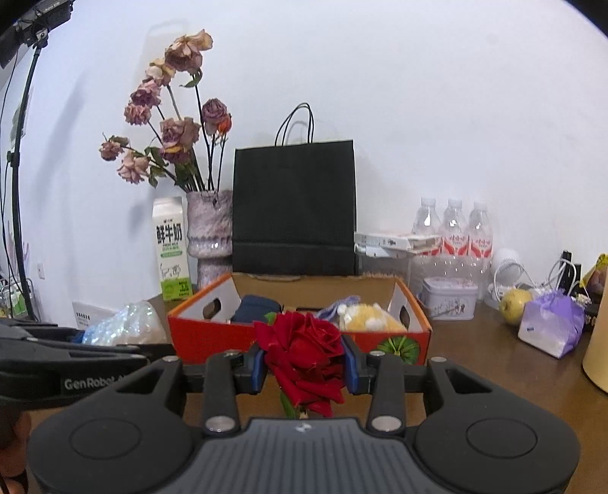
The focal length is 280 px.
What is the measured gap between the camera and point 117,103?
709 millimetres

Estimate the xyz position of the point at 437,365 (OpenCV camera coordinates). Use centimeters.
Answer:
(4.5, 3.0, 8.4)

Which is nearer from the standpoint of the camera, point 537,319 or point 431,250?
point 537,319

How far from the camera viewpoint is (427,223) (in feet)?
1.834

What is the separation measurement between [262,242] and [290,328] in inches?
18.30

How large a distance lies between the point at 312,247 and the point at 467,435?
19.98 inches

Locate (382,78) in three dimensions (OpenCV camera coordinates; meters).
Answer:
(0.181, -0.455, 0.523)

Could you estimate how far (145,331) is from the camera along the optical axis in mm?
159

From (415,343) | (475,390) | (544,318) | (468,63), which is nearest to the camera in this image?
(475,390)

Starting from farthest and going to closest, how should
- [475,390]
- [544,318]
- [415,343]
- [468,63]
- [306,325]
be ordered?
1. [468,63]
2. [544,318]
3. [415,343]
4. [306,325]
5. [475,390]

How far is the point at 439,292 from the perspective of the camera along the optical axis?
477mm

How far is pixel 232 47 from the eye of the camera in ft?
1.897

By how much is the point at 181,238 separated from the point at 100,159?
61.6 centimetres

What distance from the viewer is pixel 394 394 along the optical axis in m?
0.069

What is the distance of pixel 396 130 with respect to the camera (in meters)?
0.550

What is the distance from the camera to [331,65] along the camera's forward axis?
1.776ft

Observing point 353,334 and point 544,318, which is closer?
point 353,334

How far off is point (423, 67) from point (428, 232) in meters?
0.404

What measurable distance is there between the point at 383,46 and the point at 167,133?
0.535m

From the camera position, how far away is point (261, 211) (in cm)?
55.8

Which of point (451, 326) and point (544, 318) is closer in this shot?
point (544, 318)

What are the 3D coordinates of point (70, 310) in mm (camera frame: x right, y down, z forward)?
(-1152, 176, 1032)

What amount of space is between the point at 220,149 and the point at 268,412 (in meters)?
0.634
